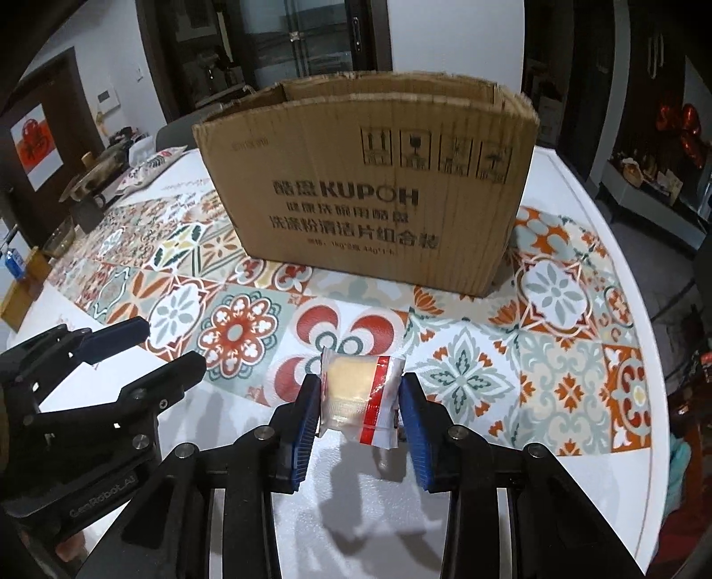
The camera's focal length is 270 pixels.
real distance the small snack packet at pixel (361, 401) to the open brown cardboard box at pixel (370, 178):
0.12 m
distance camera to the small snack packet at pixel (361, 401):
0.11 m
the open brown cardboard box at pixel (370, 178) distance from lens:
0.15 m
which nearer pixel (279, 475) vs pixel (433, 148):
Pixel (279, 475)
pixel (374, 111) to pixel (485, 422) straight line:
0.20 m
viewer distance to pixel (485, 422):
0.16 m
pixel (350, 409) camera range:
0.11 m
